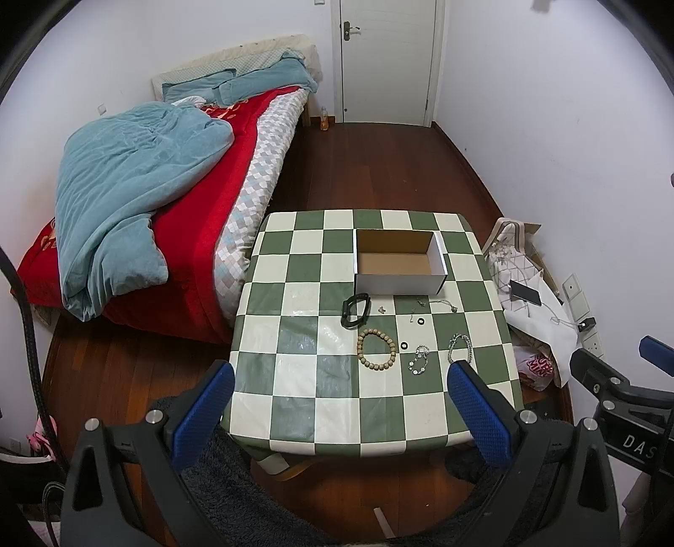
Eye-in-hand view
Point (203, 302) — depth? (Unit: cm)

59.8 centimeters

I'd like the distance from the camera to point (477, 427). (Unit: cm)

7.8 centimeters

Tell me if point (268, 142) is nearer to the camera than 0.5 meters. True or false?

false

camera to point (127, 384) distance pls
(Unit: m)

0.812 meters

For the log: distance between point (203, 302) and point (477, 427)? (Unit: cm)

65.6 centimeters

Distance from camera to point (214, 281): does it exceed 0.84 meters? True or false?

false

